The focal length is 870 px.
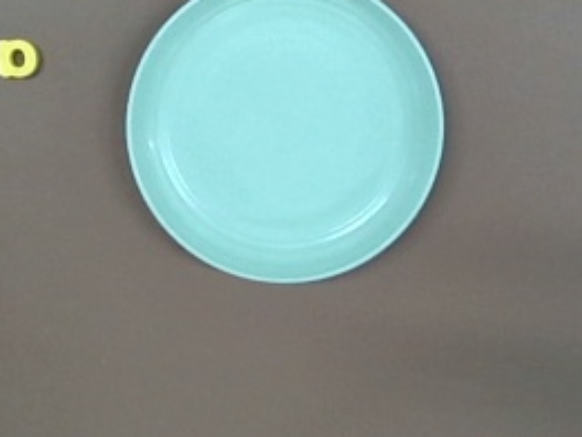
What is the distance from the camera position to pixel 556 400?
0.61 m

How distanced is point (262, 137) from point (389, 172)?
85 millimetres

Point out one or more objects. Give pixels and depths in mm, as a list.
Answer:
- green plate [284,125]: 557 mm

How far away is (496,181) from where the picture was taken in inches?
22.43

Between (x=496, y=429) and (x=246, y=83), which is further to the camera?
(x=496, y=429)

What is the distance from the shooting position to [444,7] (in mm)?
543

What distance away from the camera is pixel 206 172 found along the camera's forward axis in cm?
56.4

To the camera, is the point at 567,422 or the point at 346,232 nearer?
the point at 346,232

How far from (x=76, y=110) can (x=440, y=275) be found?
0.27m

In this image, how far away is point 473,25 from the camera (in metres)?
0.55

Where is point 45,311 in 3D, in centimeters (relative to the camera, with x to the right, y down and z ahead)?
(-16.9, 6.3, 59.9)

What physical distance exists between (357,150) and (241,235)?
0.309 ft

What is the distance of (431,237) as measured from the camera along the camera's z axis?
579 mm

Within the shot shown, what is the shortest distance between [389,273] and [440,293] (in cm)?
3.8

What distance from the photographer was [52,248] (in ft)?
1.93

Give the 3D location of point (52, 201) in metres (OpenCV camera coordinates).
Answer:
(-0.160, -0.012, 0.579)

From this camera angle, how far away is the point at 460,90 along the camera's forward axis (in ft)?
1.82

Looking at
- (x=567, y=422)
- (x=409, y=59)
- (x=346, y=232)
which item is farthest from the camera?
(x=567, y=422)
